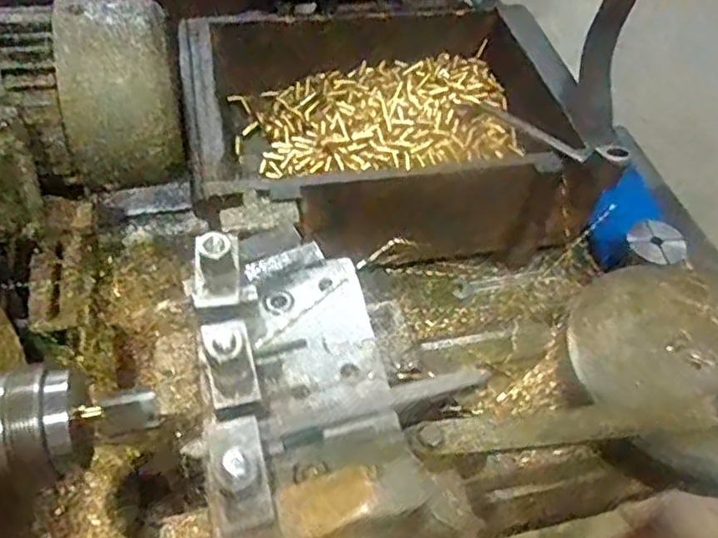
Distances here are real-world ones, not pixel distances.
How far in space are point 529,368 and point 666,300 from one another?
0.129 metres

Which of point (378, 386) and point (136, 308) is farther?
point (136, 308)

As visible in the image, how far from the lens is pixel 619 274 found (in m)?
0.553

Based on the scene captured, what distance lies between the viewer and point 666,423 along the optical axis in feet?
1.447

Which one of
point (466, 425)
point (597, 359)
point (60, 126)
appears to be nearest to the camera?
point (466, 425)

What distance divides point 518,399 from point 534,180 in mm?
228

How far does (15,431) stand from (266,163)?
486 mm

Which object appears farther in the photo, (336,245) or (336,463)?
(336,245)

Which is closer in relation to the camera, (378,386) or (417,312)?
(378,386)

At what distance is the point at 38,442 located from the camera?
328mm

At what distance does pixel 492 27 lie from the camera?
83.1cm

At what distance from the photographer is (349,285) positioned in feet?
1.465

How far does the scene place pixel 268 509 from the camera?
12.39 inches

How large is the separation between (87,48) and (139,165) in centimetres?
10.2

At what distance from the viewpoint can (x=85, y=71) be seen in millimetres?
536

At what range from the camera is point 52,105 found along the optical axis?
0.532 metres

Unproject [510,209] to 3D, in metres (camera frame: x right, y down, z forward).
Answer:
(0.152, -0.059, 0.656)

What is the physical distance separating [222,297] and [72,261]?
291 millimetres

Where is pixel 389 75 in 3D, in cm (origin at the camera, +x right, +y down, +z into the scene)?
(3.9, -24.5, 83.1)

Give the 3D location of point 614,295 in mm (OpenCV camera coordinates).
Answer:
(211, 22, 540)

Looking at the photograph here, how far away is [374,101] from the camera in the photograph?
2.572ft

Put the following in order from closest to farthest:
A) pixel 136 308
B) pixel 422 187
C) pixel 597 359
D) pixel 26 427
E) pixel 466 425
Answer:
pixel 26 427
pixel 466 425
pixel 597 359
pixel 422 187
pixel 136 308

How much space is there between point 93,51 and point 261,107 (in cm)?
32.1
